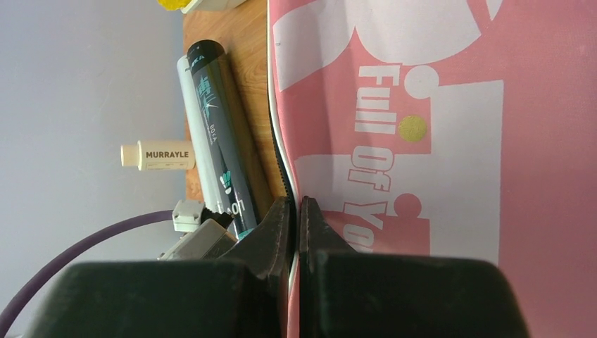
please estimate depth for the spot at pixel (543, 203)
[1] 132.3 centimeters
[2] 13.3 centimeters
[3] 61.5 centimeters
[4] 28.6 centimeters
[2]
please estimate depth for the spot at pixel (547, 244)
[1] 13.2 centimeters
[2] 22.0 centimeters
[1]
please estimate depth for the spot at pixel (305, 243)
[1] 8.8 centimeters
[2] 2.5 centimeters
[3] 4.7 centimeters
[1]
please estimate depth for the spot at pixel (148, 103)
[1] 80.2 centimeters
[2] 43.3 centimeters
[1]
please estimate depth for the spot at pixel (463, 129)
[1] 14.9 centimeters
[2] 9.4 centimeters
[1]
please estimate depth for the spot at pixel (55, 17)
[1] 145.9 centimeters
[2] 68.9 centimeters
[2]
